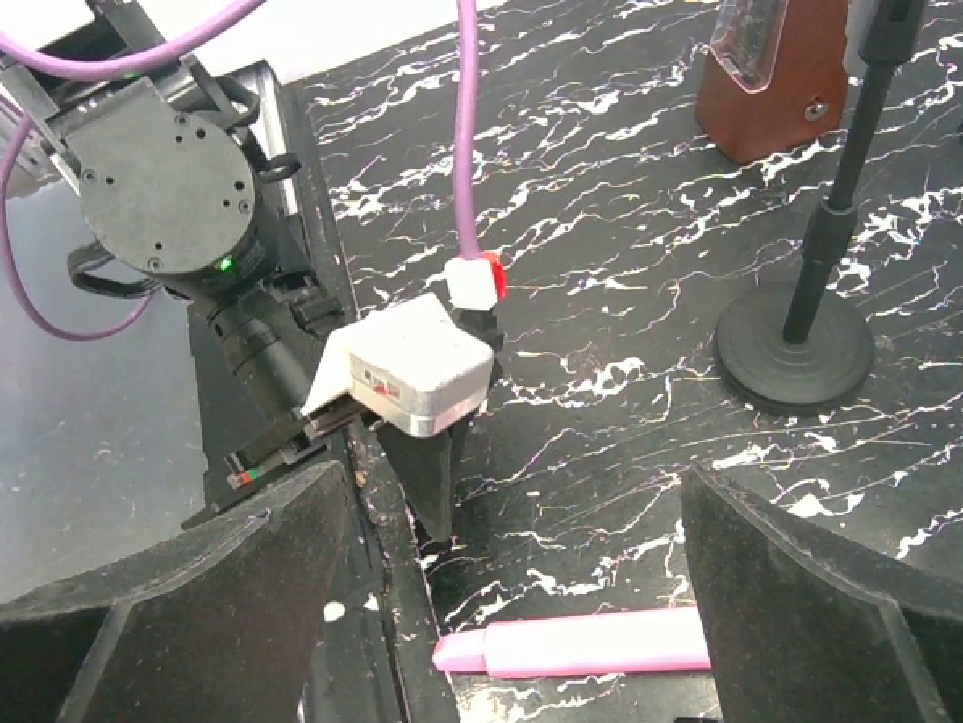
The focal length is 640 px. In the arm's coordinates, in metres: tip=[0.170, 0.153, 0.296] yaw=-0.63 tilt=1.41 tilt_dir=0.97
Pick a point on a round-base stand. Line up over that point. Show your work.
Round-base stand: at (783, 378)
Where the gripper would land: (591, 652)
Offset right in the picture ≈ 0.143 m
Offset up in the picture ≈ 0.175 m
Picture right, in the arm's axes = (cos(yaw), sin(yaw)) = (cos(-0.63), sin(-0.63)) = (0.808, -0.589)
Picture up, in the arm's axes = (-sin(yaw), cos(yaw)) = (0.589, 0.808)
Move = offset right × picture right + offset up × picture up = 0.143 × (0.808, -0.589) + 0.175 × (0.589, 0.808) = (0.219, 0.057) m
New position = tip + move = (0.170, 0.153) + (0.219, 0.057) = (0.389, 0.210) m
Distance to move = √(0.219² + 0.057²) = 0.226 m
Lined up before moving (within 0.02 m)? 0.226 ≥ 0.02, so no
